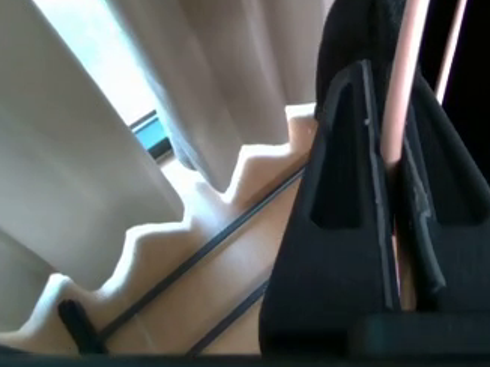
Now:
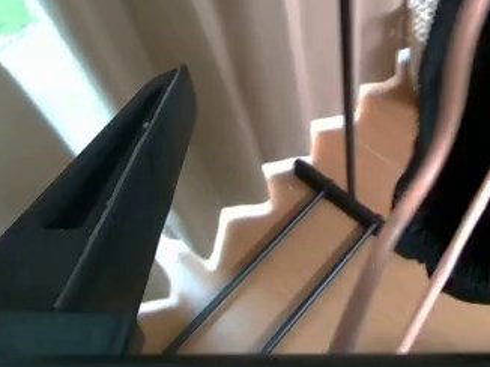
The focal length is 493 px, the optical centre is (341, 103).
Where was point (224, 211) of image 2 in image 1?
[244, 148]
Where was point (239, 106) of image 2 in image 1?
[264, 46]
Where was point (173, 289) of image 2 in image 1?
[186, 215]
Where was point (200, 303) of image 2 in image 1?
[213, 230]
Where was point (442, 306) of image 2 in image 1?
hidden
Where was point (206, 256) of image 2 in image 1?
[222, 189]
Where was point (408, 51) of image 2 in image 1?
hidden
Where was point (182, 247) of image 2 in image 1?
[199, 178]
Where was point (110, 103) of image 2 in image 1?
[131, 34]
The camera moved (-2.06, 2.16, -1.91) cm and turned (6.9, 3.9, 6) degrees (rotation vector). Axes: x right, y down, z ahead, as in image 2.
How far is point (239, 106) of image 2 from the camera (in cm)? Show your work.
In image 1: (264, 46)
Lens distortion: small
With the camera's turn undone = (264, 46) rotated by (-6.9, -3.9, -6) degrees = (227, 115)
Disparity in x = 227 - 239 = -12 px
Pixels from centre = 227 - 341 = -114 px
Depth = (focal length × move right - pixels from centre × move ahead) / disparity = (493 × (-2.06) - (-114) × (-1.91)) / (-12) = (-1015.58 - 217.74) / (-12) = -1233.32 / (-12) = 102.8 cm
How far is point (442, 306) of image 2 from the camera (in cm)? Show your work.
In image 1: hidden, so can't triangulate
Depth by eye ≈ 114.9 cm
